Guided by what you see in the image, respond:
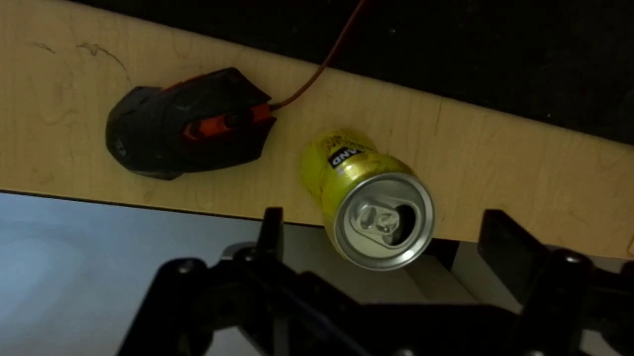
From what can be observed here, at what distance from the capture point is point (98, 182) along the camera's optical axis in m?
0.26

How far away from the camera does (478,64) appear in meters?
0.28

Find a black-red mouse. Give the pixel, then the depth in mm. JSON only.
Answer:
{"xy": [193, 129], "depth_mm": 227}

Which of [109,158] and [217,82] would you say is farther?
[109,158]

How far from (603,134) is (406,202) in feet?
0.84

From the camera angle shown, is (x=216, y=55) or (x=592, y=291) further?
(x=216, y=55)

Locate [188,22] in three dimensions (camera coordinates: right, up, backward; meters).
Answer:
(-0.085, 0.104, -0.240)

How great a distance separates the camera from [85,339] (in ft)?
1.80

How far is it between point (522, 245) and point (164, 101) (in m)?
0.21

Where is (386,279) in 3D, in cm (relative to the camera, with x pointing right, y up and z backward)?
(14.8, -21.5, -78.5)

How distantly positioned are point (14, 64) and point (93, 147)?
0.222 feet

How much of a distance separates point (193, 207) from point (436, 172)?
19.7 centimetres

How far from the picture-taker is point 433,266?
0.96 metres

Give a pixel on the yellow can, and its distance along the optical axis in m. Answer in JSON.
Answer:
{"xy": [363, 197], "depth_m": 0.170}

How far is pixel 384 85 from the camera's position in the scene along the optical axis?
0.27 m

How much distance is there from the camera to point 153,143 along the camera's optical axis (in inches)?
8.96

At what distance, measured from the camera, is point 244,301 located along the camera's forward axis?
115 millimetres

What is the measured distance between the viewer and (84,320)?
1.915 feet

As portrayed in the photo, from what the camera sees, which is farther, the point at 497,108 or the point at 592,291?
the point at 497,108
